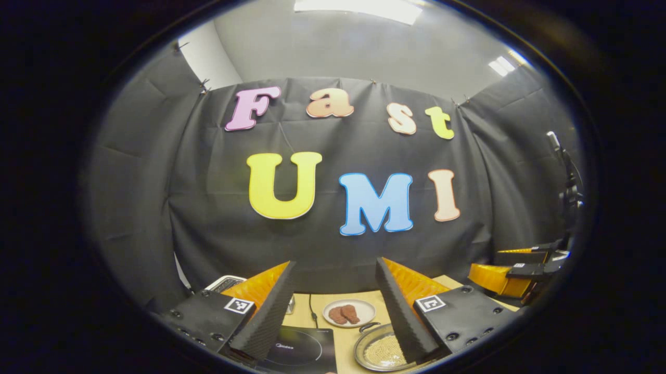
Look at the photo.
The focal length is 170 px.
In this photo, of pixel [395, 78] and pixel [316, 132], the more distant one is pixel [395, 78].
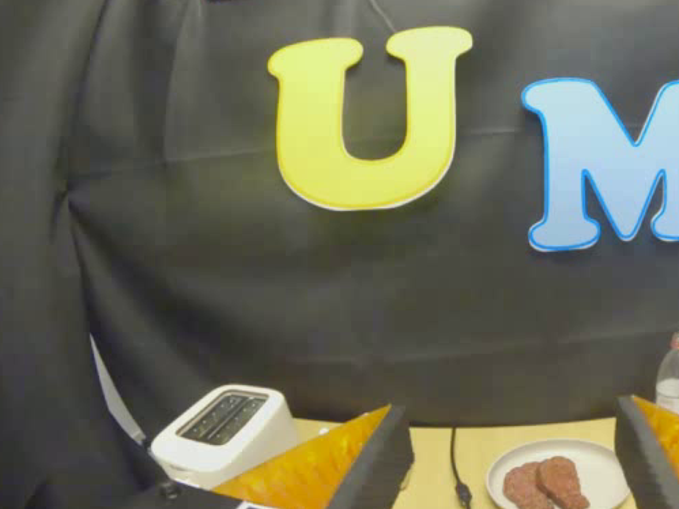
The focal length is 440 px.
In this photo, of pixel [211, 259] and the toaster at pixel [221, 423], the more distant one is pixel [211, 259].
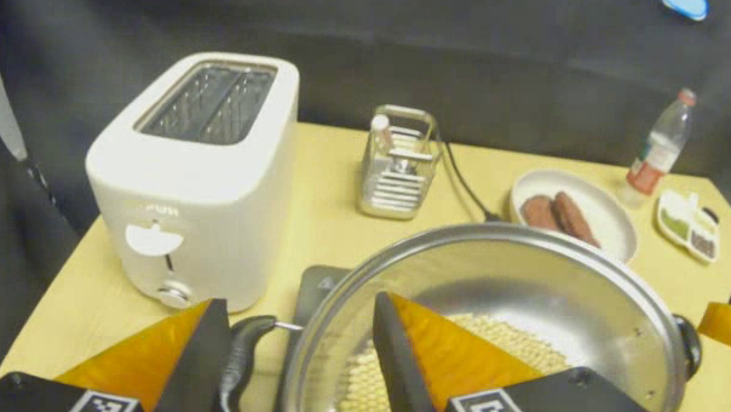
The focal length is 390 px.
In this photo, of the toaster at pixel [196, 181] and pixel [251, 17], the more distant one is pixel [251, 17].
